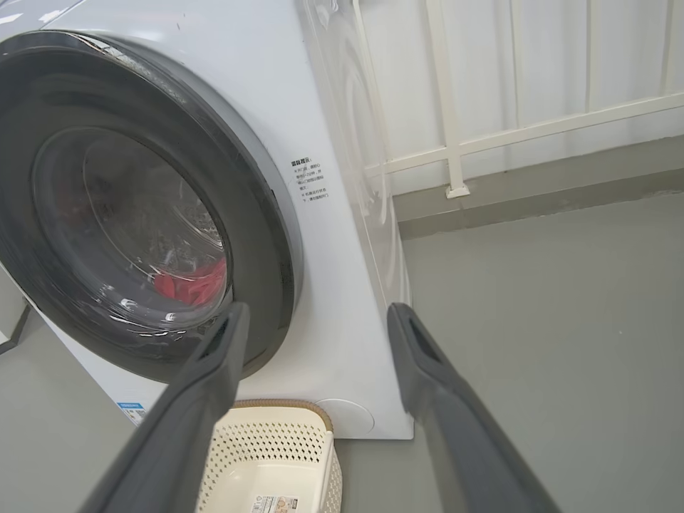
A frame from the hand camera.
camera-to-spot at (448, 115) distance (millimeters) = 1244
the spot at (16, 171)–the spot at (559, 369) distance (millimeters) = 927
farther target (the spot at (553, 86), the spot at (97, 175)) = spot at (553, 86)
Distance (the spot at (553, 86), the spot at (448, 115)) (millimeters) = 341
